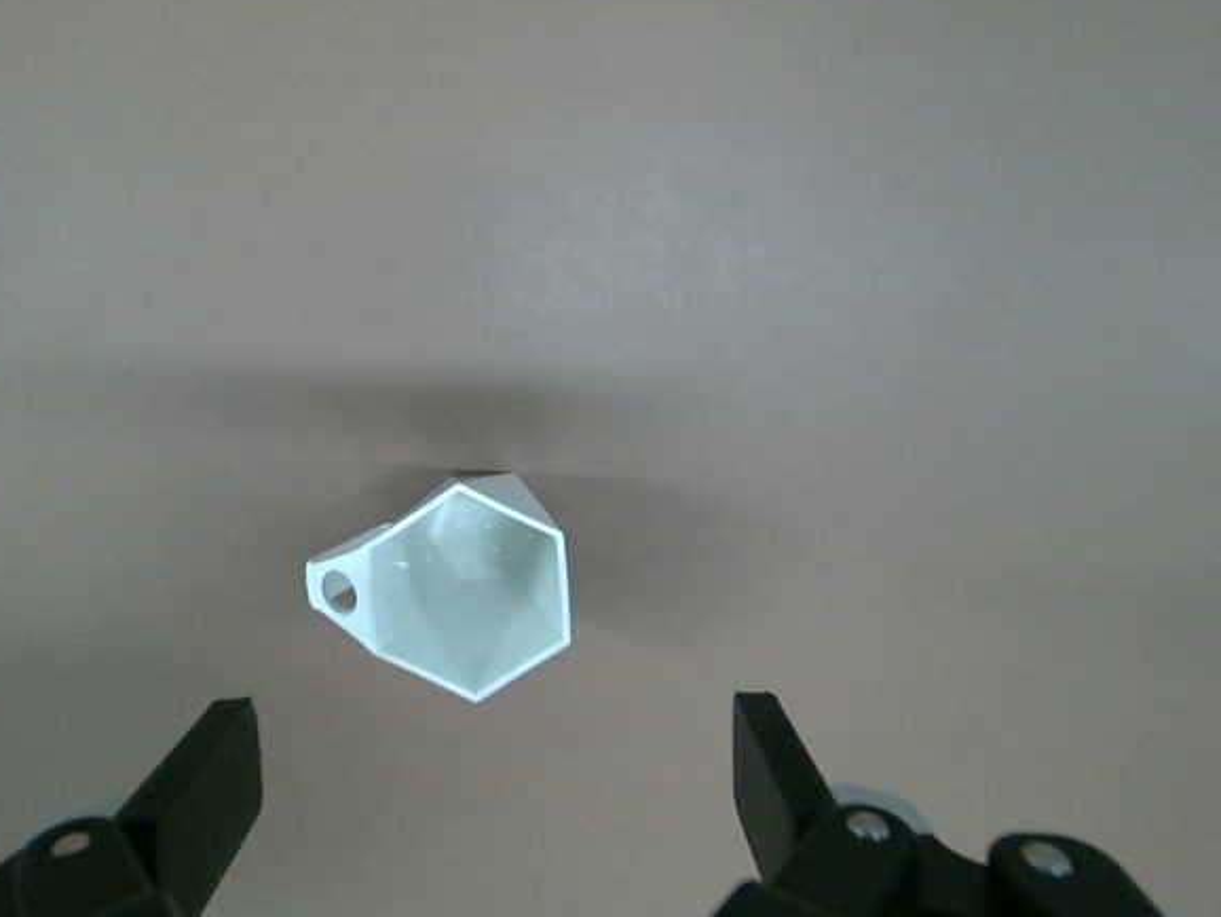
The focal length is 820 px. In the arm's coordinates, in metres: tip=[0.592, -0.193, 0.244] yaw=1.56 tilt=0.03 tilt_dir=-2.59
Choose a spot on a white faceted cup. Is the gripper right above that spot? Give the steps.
White faceted cup: at (391, 590)
Where the gripper would land: (531, 504)
Gap right in the picture: about -0.060 m
Gap up in the picture: about -0.033 m
Picture right, in the arm's axes = (cos(yaw), sin(yaw)) = (cos(1.56), sin(1.56)) = (0.011, 1.000)
Picture up, in the arm's axes = (-sin(yaw), cos(yaw)) = (-1.000, 0.011)
Move = gap right * picture right + gap up * picture up = -0.060 * (0.011, 1.000) + (-0.033) * (-1.000, 0.011) = (0.032, -0.060) m
New position = tip + move = (0.592, -0.193) + (0.032, -0.060) = (0.624, -0.253) m
Distance to move = sqrt(0.032^2 + (-0.060)^2) = 0.068 m
Lined up (within 0.02 m)? 0.068 >= 0.02, so no
